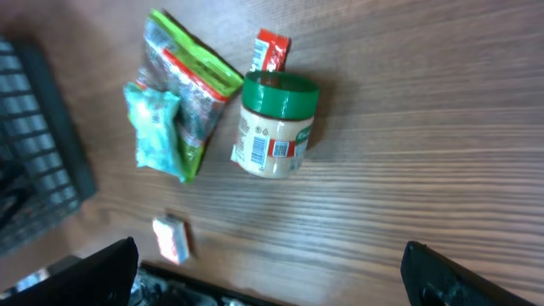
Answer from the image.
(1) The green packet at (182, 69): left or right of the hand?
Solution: left
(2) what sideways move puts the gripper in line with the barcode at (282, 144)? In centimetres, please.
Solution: 1.0 cm to the right
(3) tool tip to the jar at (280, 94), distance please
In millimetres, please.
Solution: 142 mm
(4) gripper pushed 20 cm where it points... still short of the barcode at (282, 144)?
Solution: nope
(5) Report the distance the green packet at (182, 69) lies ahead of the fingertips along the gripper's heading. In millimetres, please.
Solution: 242 mm
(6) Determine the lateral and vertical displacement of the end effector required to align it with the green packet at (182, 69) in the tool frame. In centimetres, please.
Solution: 9.8 cm to the left / 2.9 cm up
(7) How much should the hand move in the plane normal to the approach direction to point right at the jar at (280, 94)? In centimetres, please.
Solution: 0.8 cm to the right / 2.3 cm up
